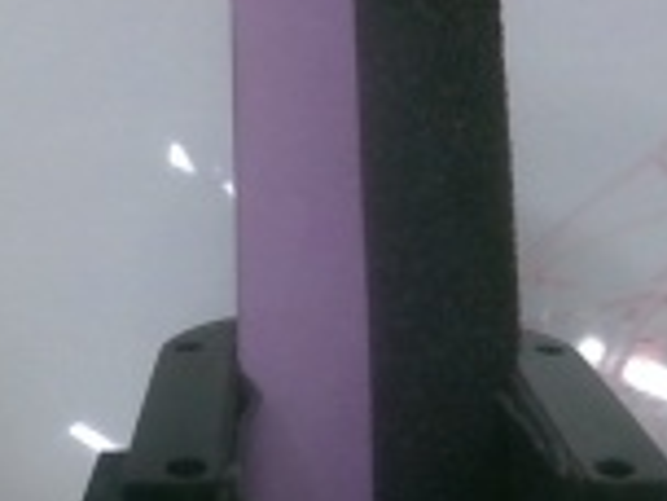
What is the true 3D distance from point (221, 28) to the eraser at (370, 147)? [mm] Roughly 137 mm.
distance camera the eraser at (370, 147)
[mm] I'd say 100 mm.
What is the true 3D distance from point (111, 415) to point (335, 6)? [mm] approx 120 mm
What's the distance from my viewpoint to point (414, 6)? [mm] I'd say 106 mm.
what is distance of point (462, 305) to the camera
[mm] Looks like 96 mm.
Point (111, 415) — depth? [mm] Looks like 198 mm.
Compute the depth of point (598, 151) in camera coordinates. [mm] Its depth is about 196 mm.
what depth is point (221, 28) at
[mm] That's 227 mm.
